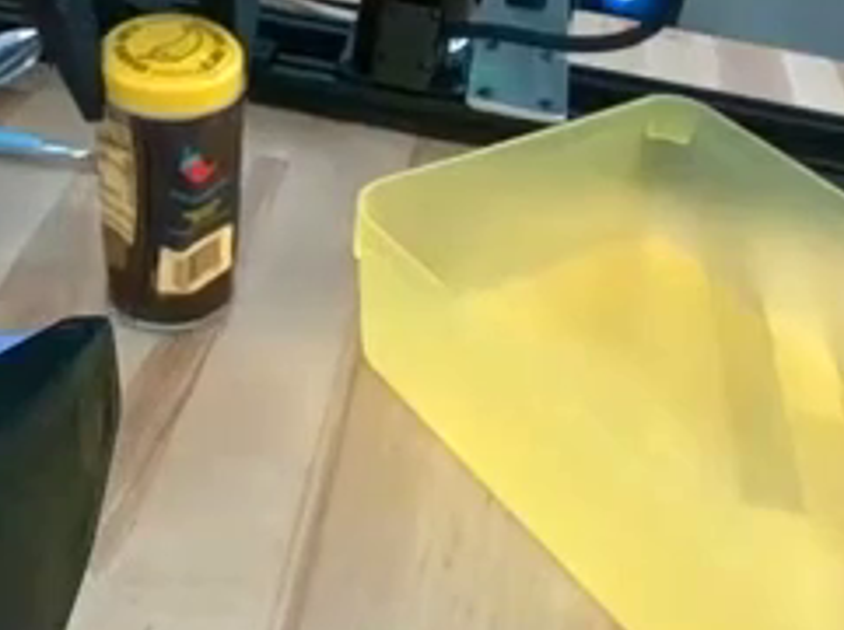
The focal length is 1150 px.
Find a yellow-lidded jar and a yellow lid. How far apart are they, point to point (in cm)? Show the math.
Yellow-lidded jar: at (173, 134), depth ≈ 37.7 cm
Yellow lid: at (173, 50), depth ≈ 37.8 cm
Offset in the image plane ≈ 2.8 cm
Depth offset = 37.8 − 37.7 = 0.1 cm
Distance = √(offset in the image plane² + depth offset²) = √(2.8² + 0.1²) = 2.8 cm
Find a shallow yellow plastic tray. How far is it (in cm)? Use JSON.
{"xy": [632, 278], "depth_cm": 49.9}
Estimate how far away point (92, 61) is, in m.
0.373
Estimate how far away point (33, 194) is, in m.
0.487
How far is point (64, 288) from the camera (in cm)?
43.9
